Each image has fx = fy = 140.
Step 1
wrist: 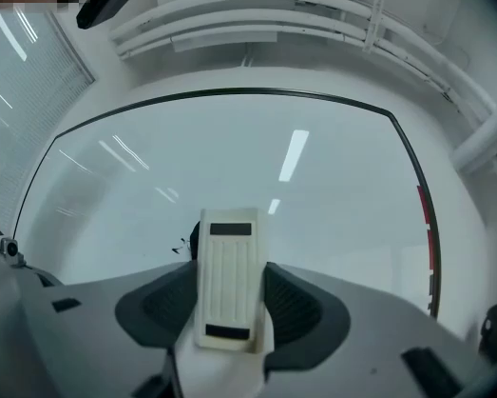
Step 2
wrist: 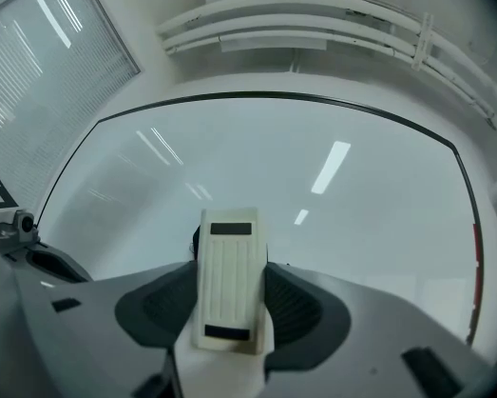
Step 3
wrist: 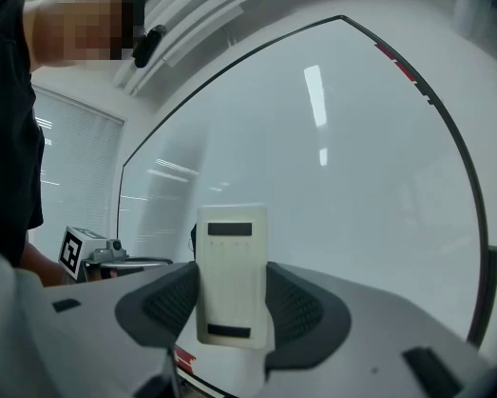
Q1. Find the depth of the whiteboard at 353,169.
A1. approximately 183 mm

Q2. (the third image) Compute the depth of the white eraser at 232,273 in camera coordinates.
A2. approximately 95 mm

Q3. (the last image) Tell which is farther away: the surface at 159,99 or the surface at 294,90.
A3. the surface at 159,99

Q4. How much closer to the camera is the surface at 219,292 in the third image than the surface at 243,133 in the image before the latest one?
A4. 114 mm

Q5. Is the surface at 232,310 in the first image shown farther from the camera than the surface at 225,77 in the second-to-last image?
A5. no

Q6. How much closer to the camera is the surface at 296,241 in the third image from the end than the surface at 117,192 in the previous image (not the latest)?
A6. 55 mm

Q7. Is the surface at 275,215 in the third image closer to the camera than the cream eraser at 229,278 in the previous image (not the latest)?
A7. no

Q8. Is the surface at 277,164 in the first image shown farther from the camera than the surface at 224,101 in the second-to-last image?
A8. no

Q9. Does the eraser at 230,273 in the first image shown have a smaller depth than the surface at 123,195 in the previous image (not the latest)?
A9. yes

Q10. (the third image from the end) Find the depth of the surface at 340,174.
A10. approximately 165 mm

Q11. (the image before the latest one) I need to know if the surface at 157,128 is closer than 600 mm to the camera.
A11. yes

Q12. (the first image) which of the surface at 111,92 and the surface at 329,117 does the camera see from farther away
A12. the surface at 111,92

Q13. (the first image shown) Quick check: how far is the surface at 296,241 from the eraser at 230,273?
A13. approximately 73 mm

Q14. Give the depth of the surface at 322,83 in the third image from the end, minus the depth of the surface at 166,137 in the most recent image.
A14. 297 mm

